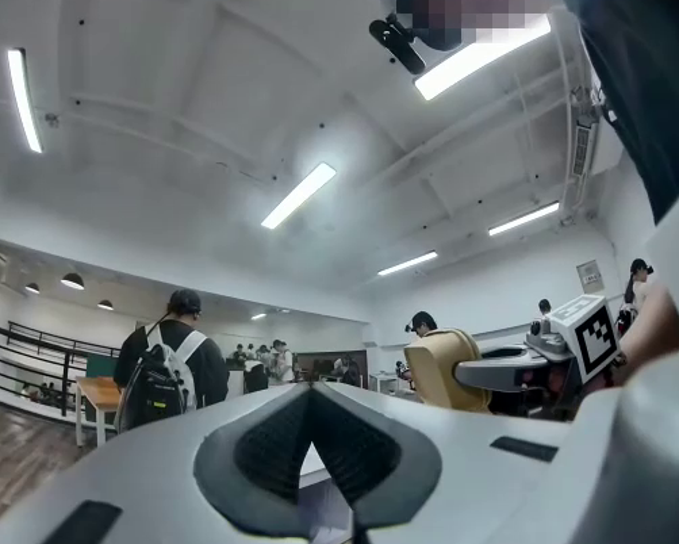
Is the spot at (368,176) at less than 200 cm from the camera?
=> no
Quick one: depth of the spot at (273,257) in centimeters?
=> 405
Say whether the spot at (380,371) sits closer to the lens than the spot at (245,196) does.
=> no
